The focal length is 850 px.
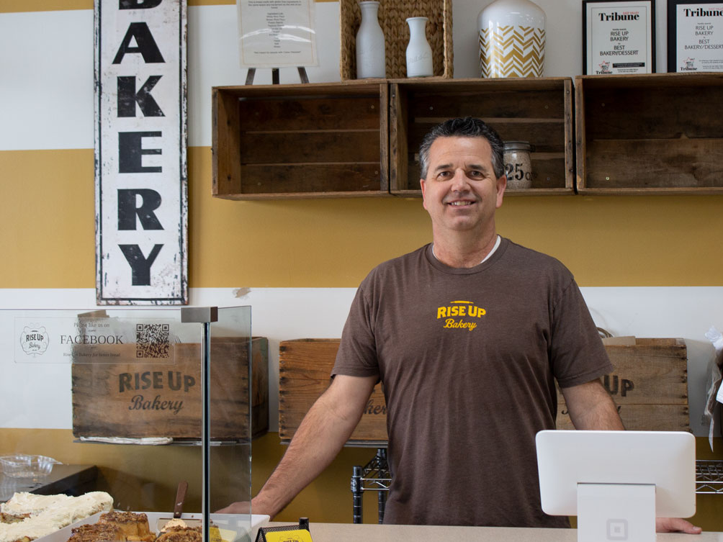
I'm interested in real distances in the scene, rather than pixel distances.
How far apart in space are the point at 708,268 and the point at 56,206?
235 cm

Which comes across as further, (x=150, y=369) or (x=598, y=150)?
(x=598, y=150)

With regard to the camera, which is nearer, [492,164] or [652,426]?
[492,164]

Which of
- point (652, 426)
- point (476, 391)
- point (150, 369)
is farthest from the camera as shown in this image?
point (652, 426)

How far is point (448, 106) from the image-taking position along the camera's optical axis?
295 centimetres

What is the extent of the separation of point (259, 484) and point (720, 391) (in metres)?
1.54

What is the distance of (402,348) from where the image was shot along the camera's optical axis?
1.99 m

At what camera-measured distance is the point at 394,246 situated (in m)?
3.01

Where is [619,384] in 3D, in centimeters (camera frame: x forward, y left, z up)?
(262, -80, -35)

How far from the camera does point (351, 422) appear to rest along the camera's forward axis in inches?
80.5

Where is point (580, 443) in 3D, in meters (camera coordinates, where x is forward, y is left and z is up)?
(1.34, -0.35, -0.27)

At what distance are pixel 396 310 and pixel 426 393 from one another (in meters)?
0.21

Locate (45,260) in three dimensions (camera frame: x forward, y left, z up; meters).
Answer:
(3.21, 1.18, 0.04)

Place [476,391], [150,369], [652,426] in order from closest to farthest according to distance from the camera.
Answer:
[150,369], [476,391], [652,426]

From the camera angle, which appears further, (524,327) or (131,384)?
(524,327)

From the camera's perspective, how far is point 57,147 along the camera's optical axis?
3.20 m

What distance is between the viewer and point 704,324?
2.85 meters

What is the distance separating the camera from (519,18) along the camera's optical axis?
2711 mm

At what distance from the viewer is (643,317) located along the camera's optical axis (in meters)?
2.88

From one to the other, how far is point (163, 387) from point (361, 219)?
1.84 m

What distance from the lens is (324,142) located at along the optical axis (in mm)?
3039

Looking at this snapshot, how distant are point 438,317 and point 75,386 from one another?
91 cm

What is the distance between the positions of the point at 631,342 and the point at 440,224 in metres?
0.98
